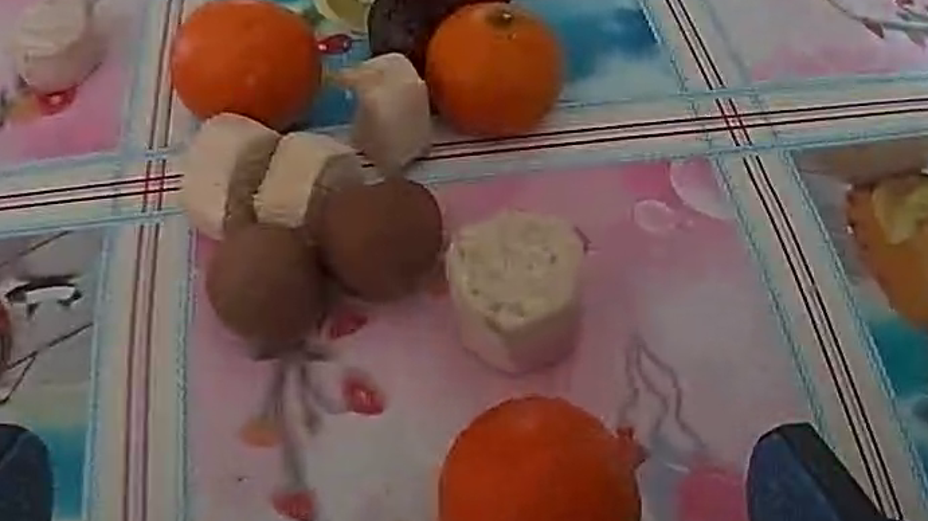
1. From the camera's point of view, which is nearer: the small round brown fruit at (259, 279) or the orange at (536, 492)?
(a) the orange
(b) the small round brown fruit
(a) the orange
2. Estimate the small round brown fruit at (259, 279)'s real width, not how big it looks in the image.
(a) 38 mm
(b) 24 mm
(b) 24 mm
